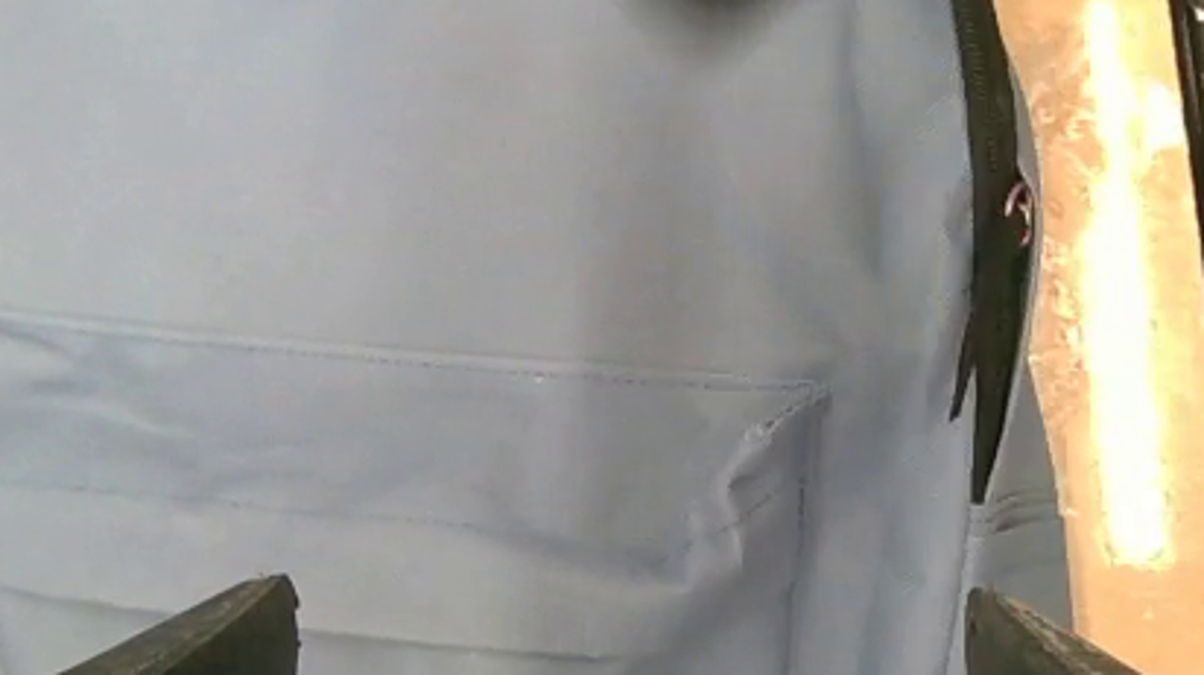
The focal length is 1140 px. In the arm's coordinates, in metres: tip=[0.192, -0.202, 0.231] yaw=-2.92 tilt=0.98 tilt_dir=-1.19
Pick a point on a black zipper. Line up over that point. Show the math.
Black zipper: at (1003, 200)
Spot straight below the gripper: (736, 598)
Gap right in the picture ≈ 0.056 m
Gap up in the picture ≈ 0.084 m
Picture right, in the arm's axes = (cos(yaw), sin(yaw)) = (cos(-2.92), sin(-2.92)) = (-0.976, -0.220)
Picture up, in the arm's axes = (-sin(yaw), cos(yaw)) = (0.220, -0.976)
Move = gap right × picture right + gap up × picture up = 0.056 × (-0.976, -0.220) + 0.084 × (0.220, -0.976) = (-0.036, -0.094) m
Goal = tip + move = (0.192, -0.202) + (-0.036, -0.094) = (0.156, -0.296) m
Length of the move = √((-0.036)² + (-0.094)²) = 0.101 m
Lined up before moving (within 0.02 m)? 0.101 ≥ 0.02, so no
